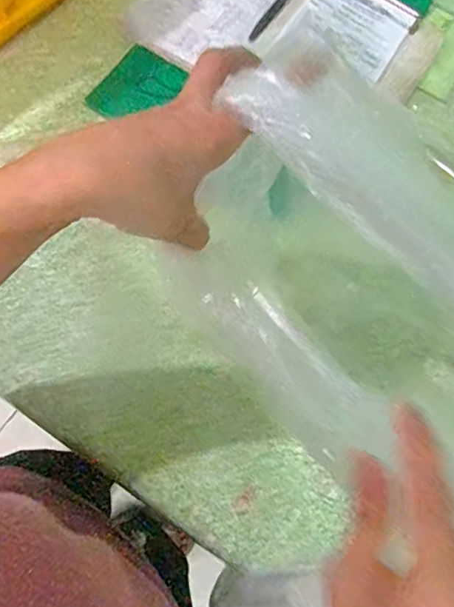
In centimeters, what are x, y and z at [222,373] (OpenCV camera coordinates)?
(-0.4, 5.7, 44.6)

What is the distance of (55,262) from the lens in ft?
1.504

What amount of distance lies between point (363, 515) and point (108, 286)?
0.961ft

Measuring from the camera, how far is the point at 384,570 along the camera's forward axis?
0.729ft

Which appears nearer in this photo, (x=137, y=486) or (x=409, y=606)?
(x=409, y=606)

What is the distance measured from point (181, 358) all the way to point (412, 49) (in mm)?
397

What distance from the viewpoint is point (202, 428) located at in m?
0.434

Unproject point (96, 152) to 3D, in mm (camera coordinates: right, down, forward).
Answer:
(-59, -68, 238)

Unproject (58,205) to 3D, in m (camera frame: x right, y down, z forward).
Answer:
(-0.078, -0.045, 0.243)

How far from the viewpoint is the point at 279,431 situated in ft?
1.423

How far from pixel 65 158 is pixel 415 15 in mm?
490

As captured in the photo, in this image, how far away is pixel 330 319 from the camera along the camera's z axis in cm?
45.7

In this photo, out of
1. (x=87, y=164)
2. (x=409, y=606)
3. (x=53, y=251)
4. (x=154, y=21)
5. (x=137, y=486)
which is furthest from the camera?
(x=154, y=21)

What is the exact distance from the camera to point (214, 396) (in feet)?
1.449

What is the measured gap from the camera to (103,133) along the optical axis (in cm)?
23.7

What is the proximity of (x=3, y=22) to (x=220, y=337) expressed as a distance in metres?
0.364

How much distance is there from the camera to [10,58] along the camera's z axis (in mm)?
517

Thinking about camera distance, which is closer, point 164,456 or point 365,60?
point 164,456

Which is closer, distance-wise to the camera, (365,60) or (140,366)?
(140,366)

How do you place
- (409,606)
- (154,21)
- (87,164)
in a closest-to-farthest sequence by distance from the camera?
(409,606)
(87,164)
(154,21)

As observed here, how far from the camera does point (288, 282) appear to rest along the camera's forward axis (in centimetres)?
46.3

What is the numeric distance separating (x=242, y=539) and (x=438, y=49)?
1.672 feet

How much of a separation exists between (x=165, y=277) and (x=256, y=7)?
31.3 centimetres
